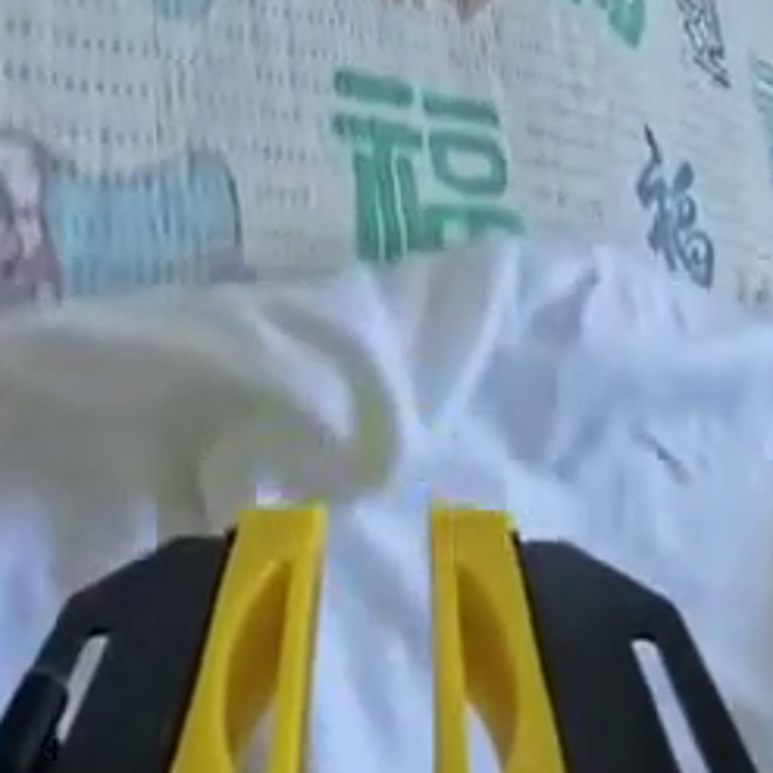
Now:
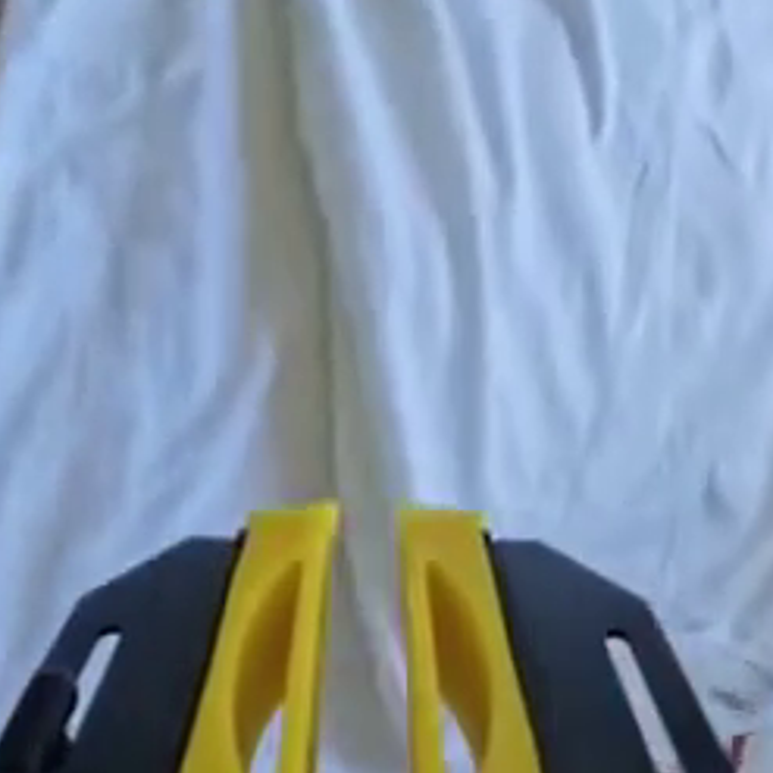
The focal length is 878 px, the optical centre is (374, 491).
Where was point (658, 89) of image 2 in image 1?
[605, 490]
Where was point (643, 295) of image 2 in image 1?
hidden
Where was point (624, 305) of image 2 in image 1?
hidden
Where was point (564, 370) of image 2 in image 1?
out of view
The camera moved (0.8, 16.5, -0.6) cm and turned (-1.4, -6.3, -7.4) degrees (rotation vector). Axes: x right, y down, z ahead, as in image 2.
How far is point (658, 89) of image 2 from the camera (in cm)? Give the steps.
Match in image 1: (605, 490)
Lens distortion: too large to triangulate
Depth ≈ 31.8 cm
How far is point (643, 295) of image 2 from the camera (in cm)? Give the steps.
Match in image 1: hidden, so can't triangulate
Depth ≈ 31.4 cm
